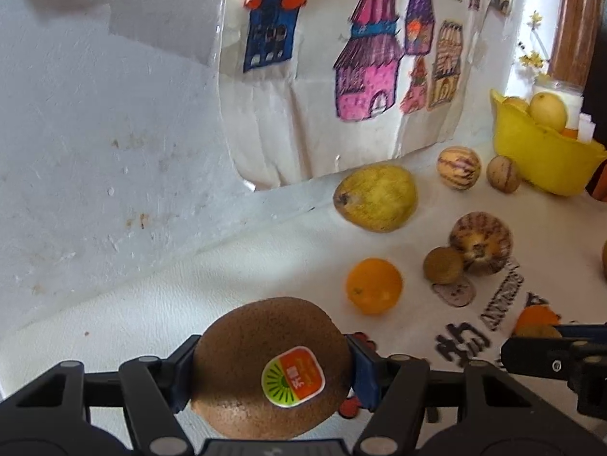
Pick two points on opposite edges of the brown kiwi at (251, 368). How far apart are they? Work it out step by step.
True size ≈ 5.4 cm
Opposite edges: (193, 368), (352, 368)
Size in the image = 352 - 193 = 159 px
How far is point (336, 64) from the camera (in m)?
0.225
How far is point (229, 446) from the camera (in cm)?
6.0
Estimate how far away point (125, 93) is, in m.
0.155
